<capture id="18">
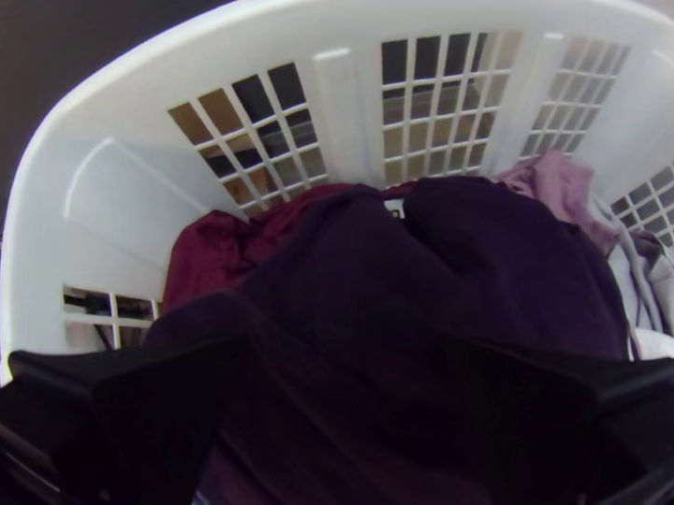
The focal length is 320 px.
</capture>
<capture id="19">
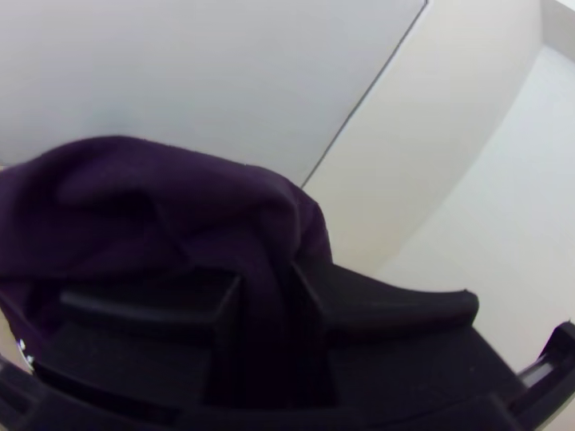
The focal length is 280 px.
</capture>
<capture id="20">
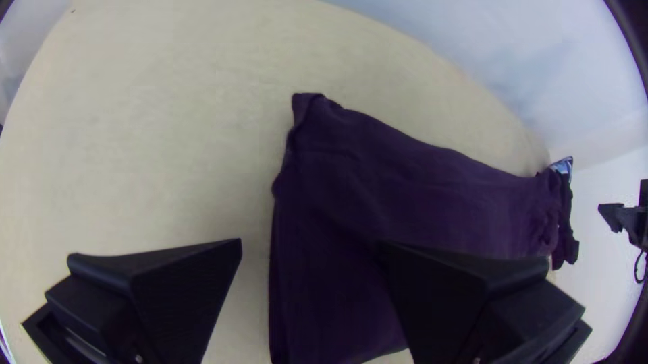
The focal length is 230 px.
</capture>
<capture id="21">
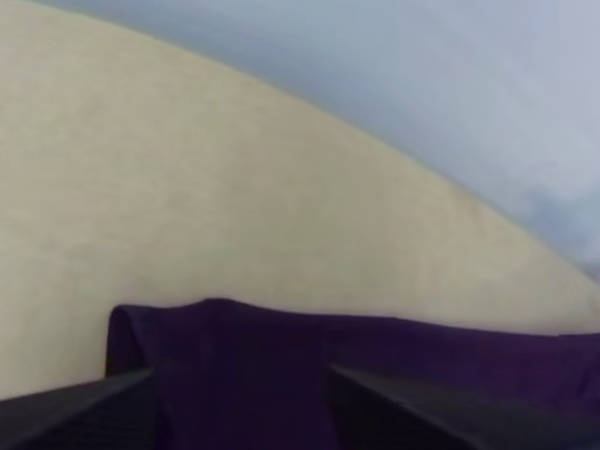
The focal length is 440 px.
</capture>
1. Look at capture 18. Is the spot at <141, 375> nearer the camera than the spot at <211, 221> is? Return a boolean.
True
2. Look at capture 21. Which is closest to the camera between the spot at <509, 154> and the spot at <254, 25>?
The spot at <254, 25>.
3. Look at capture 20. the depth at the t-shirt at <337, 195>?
About 144 mm.
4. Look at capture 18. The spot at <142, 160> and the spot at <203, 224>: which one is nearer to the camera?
The spot at <142, 160>.
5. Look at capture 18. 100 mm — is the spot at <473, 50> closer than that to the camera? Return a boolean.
False
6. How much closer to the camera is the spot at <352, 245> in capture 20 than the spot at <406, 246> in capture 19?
1181 mm.
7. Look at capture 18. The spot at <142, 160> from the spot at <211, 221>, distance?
About 76 mm.
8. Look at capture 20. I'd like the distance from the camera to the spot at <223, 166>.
About 146 mm.
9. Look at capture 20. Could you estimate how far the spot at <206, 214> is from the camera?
About 138 mm.
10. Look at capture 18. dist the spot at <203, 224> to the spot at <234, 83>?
About 118 mm.
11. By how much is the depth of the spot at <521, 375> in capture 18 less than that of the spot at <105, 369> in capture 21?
90 mm.
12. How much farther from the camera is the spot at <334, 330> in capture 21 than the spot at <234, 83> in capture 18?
61 mm.
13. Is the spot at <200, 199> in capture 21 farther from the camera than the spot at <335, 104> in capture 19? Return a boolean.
False
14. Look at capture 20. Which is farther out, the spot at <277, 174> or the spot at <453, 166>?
The spot at <453, 166>.
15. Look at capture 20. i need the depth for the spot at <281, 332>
About 125 mm.
